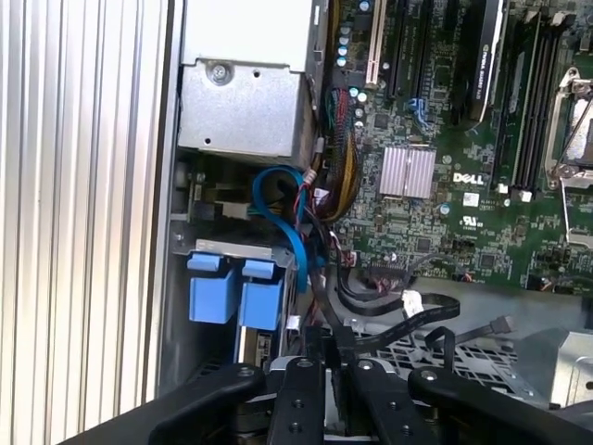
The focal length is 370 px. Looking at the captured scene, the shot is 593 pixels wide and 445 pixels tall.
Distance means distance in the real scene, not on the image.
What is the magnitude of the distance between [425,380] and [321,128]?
0.252m

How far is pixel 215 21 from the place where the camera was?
0.187 metres

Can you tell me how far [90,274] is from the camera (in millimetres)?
386

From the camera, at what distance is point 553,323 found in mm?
334

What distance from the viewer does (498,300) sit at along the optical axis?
337 millimetres

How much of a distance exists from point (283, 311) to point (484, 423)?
0.139 meters

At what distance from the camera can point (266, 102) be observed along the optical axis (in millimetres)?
189

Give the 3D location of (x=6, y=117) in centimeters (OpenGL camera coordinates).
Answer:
(-30.2, 11.4, -37.7)

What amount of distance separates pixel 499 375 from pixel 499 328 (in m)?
0.044

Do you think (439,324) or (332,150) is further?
(439,324)

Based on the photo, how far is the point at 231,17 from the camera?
7.32 inches

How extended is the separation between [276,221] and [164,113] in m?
0.105

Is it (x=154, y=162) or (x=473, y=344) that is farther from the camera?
(x=154, y=162)

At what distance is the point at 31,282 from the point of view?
0.393 meters

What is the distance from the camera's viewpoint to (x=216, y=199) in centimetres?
24.5

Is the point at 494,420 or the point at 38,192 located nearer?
the point at 494,420

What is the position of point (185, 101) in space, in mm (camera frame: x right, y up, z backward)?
(-59, 66, -193)

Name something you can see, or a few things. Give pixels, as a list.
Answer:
- blue ribbon cable (295, 239)
